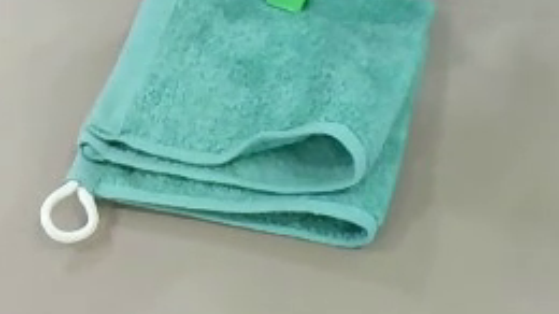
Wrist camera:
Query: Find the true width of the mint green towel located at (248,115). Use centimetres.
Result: 17.1
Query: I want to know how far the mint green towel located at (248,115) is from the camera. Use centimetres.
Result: 41.8
